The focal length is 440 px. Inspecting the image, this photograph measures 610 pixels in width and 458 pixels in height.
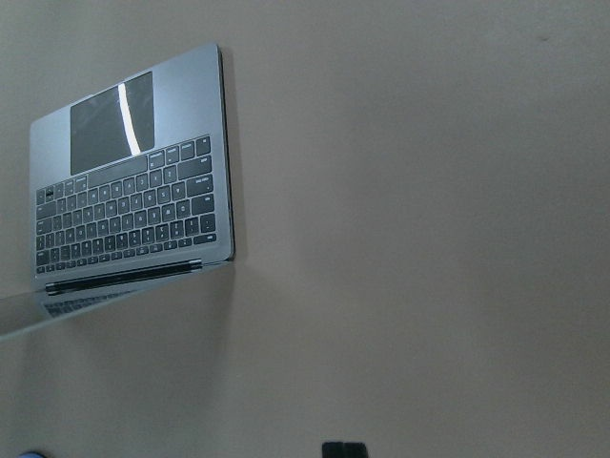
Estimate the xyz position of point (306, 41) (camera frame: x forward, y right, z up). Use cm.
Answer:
(38.1, 0.0, 16.1)

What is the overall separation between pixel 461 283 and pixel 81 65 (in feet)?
1.65

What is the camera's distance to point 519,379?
0.922ft

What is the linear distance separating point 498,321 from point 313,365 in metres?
0.14

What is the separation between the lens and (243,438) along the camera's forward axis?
1.229 feet

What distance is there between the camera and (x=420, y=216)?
32.1cm

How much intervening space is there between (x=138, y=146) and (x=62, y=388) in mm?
286

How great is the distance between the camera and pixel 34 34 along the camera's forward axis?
1.933ft

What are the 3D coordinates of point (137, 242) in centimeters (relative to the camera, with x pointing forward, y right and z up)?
(44.2, -16.9, -1.5)

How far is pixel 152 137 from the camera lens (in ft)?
1.46

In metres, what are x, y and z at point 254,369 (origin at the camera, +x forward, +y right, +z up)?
(0.375, -0.044, -0.121)

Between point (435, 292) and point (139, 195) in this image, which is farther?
point (139, 195)

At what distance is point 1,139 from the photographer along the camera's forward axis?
60.4 cm

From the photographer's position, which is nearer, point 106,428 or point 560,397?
point 560,397

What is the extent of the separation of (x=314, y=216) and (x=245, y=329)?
0.12 meters

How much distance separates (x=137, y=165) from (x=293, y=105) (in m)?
0.18

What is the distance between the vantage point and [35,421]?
0.51 metres

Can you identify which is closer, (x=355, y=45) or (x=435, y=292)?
(x=435, y=292)

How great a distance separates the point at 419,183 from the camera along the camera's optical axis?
32.3 centimetres

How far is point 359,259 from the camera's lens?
340 millimetres

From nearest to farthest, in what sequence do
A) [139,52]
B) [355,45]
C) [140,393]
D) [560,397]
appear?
[560,397], [355,45], [140,393], [139,52]

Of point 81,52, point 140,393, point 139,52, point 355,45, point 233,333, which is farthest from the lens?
point 81,52

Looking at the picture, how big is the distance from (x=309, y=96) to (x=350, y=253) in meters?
0.14
